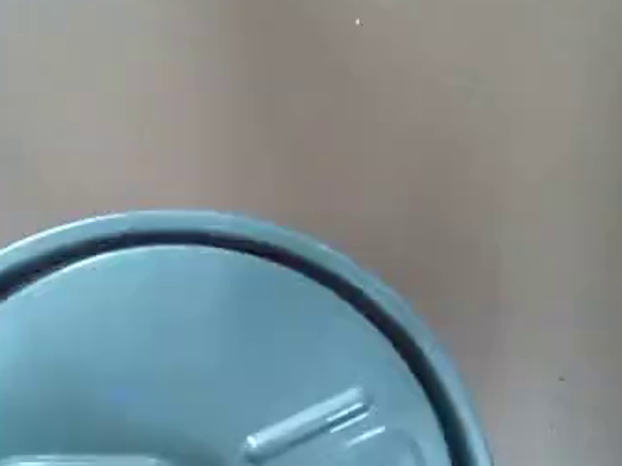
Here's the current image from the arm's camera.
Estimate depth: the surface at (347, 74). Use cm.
42.2 cm
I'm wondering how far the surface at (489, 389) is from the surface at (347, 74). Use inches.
7.8 in
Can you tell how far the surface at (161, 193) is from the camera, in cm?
38.3 cm
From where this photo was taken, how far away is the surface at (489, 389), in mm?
412 mm
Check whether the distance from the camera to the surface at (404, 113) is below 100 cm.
Yes
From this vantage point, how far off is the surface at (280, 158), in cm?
40.3 cm
